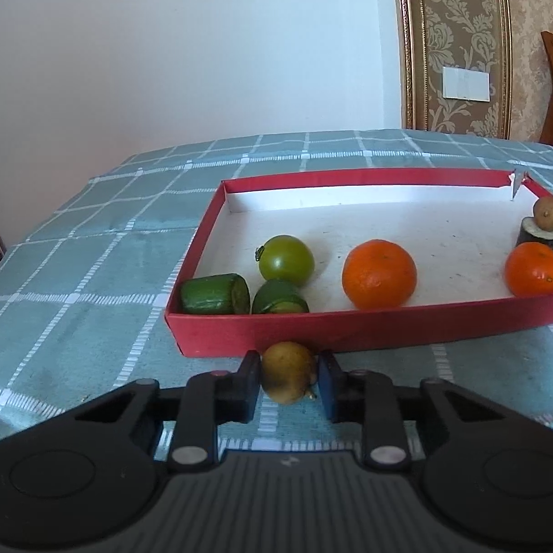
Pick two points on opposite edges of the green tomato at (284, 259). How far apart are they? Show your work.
True size ≈ 3.8 cm
Edge pixels: (255, 253), (314, 265)
Size in pixels = √((314 - 255)² + (265 - 253)²) = 60 px
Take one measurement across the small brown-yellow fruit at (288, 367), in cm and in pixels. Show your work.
True size ≈ 2.8 cm
Edge pixels: (287, 341), (290, 404)
Size in pixels = √((290 - 287)² + (404 - 341)²) = 63 px
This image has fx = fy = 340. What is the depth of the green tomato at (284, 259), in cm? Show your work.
Distance from the camera = focal length × true size / size in pixels = 340 × 3.8 / 60 = 21.5 cm
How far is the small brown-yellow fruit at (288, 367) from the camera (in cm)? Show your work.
Distance from the camera = focal length × true size / size in pixels = 340 × 2.8 / 63 = 15.1 cm
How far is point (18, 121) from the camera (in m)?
0.620
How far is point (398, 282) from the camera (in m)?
0.179
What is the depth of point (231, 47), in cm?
68.0
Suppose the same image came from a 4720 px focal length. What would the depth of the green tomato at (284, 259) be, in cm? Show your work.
Distance from the camera = focal length × true size / size in pixels = 4720 × 3.8 / 60 = 298.9 cm
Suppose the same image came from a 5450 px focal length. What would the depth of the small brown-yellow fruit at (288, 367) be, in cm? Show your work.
Distance from the camera = focal length × true size / size in pixels = 5450 × 2.8 / 63 = 242.2 cm
